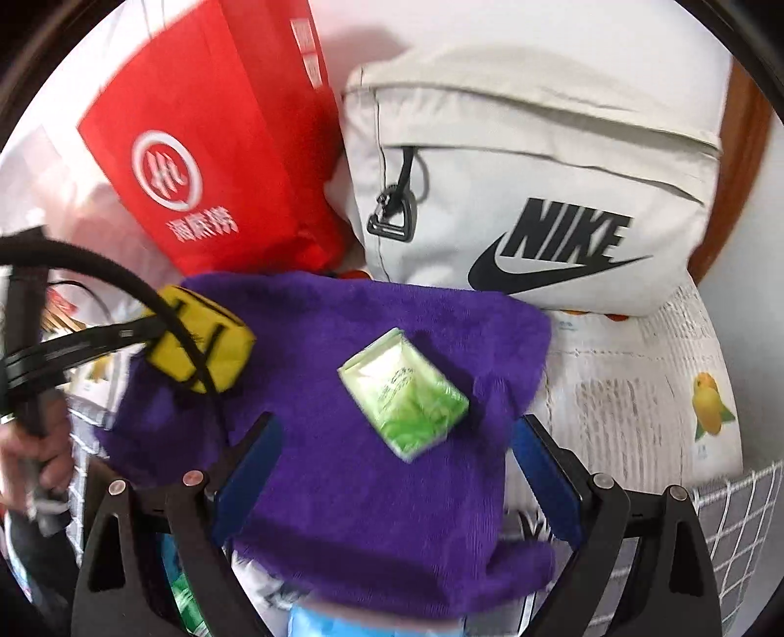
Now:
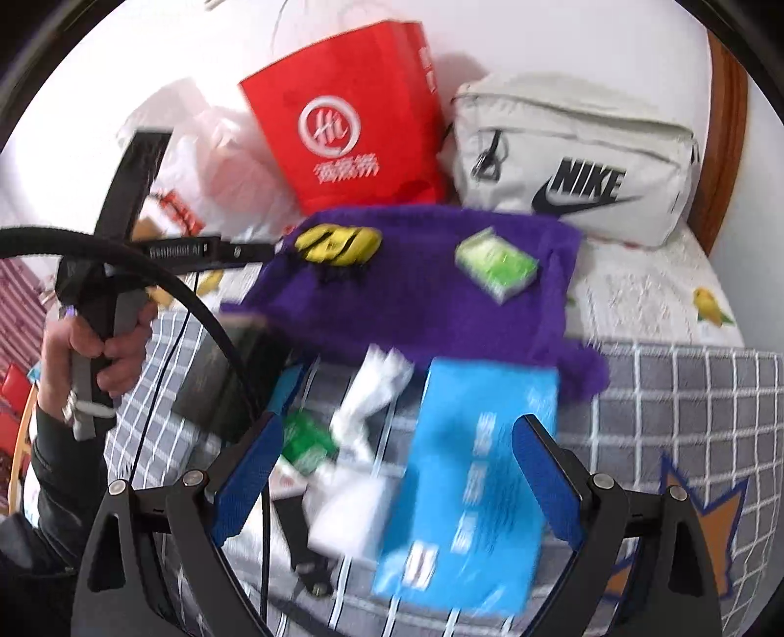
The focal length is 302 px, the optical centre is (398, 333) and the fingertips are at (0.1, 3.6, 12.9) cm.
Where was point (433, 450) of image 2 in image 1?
out of view
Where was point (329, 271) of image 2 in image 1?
[190, 390]
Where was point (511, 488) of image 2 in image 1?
out of view
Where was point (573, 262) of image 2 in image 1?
[533, 388]
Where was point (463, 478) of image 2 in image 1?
out of view
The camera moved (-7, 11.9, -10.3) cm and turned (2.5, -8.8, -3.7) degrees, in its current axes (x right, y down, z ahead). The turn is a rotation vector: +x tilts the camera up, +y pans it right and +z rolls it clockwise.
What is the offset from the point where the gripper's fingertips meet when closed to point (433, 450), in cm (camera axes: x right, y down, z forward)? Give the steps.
Same point in image 1: out of view, so can't triangulate
Depth ≈ 16.5 cm
Right of the camera ≈ 2.0 cm
Down from the camera ≈ 6.8 cm
Offset = (right, down, depth) − fingertips = (2.0, 6.8, 16.5) − (0.1, 3.6, 12.9) = (1.9, 3.2, 3.6) cm
Between the fingers? no
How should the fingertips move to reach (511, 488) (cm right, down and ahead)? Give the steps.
Same point in image 1: out of view, so can't triangulate
Depth ≈ 13.8 cm
Right of the camera ≈ 6.0 cm
Down from the camera ≈ 8.3 cm
Offset = (right, down, depth) − fingertips = (6.0, 8.3, 13.8) − (0.1, 3.6, 12.9) = (5.9, 4.7, 0.9) cm
Between the fingers? no
